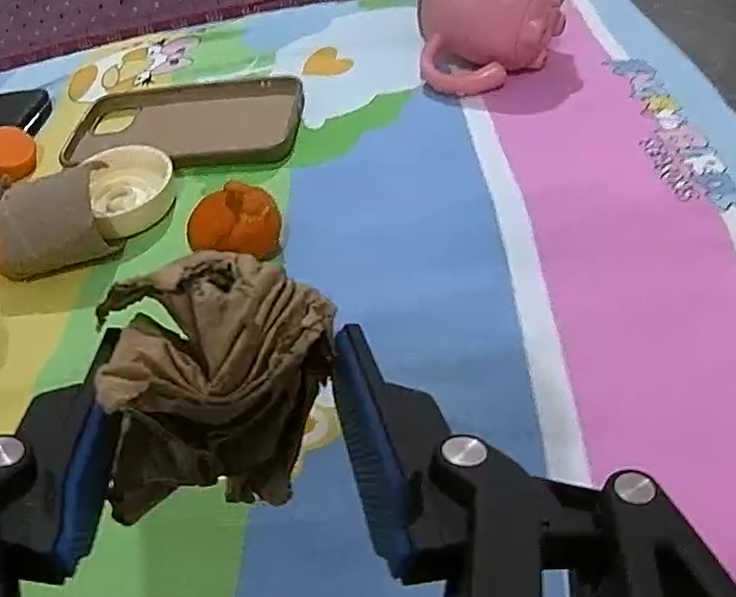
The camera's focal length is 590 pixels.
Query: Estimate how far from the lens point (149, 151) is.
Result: roughly 29.1 cm
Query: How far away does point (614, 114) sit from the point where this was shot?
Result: roughly 29.0 cm
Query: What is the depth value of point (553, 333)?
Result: roughly 21.3 cm
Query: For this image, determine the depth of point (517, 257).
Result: roughly 23.9 cm
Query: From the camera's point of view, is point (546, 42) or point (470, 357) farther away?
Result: point (546, 42)
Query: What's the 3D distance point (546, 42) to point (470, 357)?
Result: roughly 21.0 cm
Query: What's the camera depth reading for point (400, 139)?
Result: roughly 30.2 cm
